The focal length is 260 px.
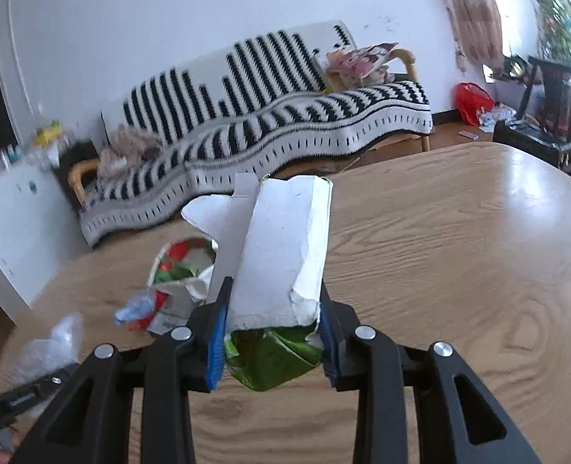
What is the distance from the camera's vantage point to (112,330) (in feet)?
0.943

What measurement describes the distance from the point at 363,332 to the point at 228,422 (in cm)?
16.7

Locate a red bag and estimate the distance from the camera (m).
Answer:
[472, 102], 1.525 m

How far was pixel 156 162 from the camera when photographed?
0.987 m

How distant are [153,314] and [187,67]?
57.89 inches

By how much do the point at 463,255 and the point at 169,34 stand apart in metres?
1.795

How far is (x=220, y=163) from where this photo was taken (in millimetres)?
917

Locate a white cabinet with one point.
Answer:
(12, 232)

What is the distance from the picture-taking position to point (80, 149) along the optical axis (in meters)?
1.209

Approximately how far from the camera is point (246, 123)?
1024 millimetres

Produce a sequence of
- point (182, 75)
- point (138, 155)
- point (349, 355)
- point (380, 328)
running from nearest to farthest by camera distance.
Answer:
point (349, 355) < point (380, 328) < point (138, 155) < point (182, 75)

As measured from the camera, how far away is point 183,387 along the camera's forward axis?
6.0 cm

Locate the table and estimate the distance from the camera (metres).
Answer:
(463, 283), 0.207 metres

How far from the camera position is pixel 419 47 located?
1.435 metres

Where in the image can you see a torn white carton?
[284,249]

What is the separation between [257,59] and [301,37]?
0.988 ft

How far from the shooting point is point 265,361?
0.095 m

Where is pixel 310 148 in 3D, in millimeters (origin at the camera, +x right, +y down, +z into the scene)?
(96, -311, 942)

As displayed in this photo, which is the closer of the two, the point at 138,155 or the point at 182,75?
the point at 138,155

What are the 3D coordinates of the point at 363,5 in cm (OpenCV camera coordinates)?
(56.9, -155.6, 123.9)

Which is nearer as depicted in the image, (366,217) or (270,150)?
(366,217)
